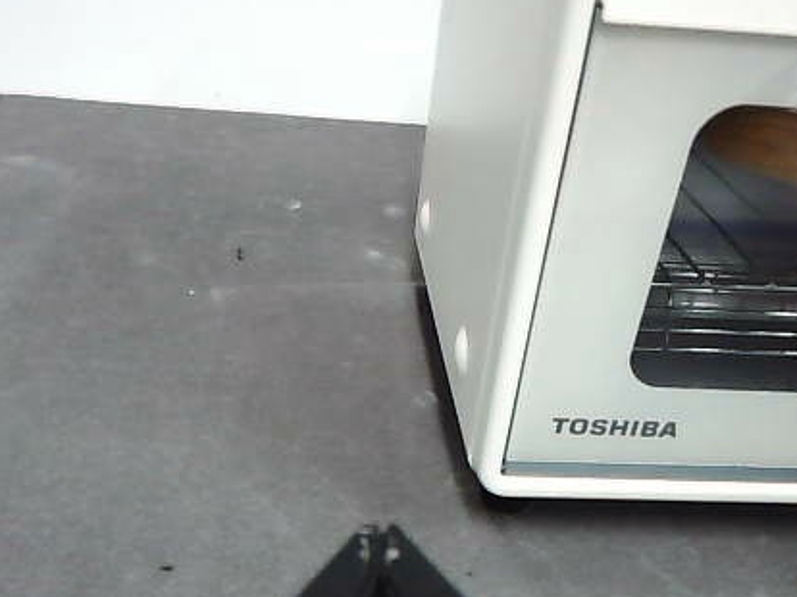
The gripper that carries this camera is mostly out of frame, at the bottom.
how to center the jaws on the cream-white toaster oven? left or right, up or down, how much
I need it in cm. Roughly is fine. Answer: 10 centimetres right, then 6 centimetres up.
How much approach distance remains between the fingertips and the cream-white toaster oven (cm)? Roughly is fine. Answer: 13 centimetres.
